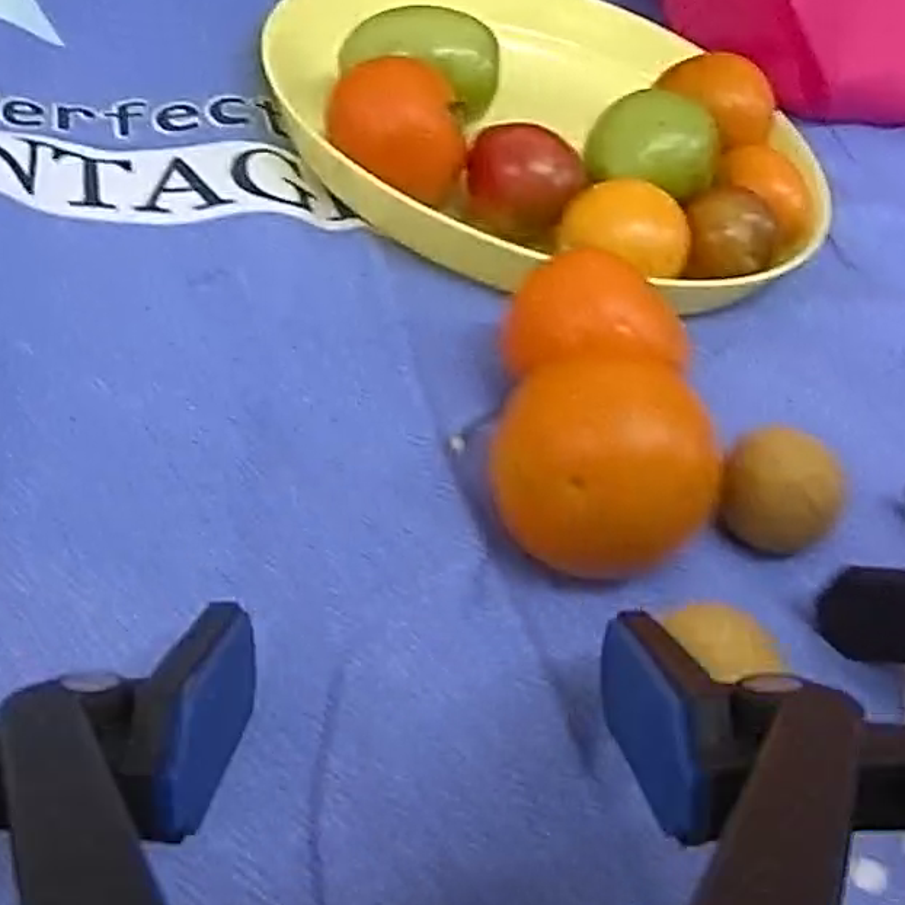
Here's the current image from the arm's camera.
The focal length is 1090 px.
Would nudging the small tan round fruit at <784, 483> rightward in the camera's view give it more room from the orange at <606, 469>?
Yes
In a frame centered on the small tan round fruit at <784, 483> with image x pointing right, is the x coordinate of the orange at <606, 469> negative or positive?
Negative
